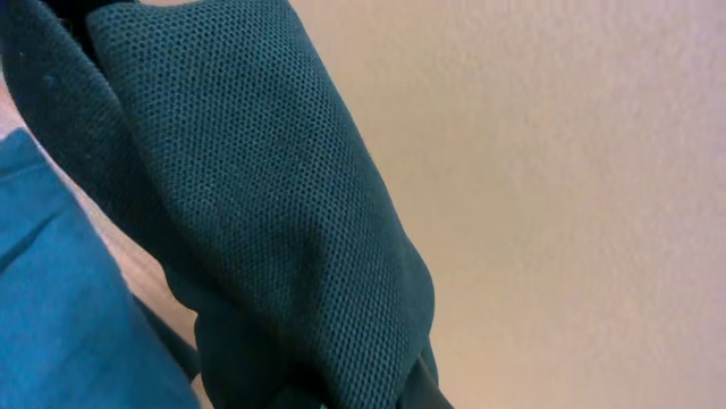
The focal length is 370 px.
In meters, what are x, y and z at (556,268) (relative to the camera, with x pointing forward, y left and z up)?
(0.299, -0.157, -0.052)

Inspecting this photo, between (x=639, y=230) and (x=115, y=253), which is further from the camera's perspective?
(x=115, y=253)

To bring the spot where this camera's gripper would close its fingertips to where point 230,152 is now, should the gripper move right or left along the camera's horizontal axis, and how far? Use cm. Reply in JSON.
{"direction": "left", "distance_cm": 2.4}

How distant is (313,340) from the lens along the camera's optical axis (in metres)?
0.07

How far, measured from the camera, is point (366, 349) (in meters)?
0.07

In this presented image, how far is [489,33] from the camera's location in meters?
0.24

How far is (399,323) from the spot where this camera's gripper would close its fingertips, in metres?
0.03

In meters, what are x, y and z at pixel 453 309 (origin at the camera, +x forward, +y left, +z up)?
(0.367, -0.089, -0.104)

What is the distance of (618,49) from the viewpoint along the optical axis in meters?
0.21

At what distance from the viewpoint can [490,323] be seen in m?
0.35

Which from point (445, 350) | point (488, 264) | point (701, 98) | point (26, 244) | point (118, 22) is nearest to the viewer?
point (118, 22)

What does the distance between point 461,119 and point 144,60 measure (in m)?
0.24

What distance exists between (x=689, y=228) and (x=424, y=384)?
279 mm

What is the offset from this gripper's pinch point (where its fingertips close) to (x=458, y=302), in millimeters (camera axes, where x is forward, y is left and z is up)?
(263, -93, -61)

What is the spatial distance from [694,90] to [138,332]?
40.8 cm

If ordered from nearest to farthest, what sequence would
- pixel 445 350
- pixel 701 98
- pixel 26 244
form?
1. pixel 701 98
2. pixel 26 244
3. pixel 445 350

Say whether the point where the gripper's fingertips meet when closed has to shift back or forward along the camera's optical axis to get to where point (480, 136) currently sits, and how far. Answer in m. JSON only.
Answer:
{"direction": "forward", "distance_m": 0.176}

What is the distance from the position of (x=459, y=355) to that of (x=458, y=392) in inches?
2.73

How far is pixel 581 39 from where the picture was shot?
0.22m

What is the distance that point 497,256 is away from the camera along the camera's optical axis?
1.036ft

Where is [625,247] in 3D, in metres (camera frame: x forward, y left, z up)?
(0.268, -0.192, -0.031)

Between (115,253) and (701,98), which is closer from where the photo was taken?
(701,98)

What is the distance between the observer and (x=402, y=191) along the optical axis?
322 mm

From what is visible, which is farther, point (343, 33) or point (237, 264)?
point (343, 33)

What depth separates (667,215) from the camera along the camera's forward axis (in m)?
0.25

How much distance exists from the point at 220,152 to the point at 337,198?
2.3 centimetres
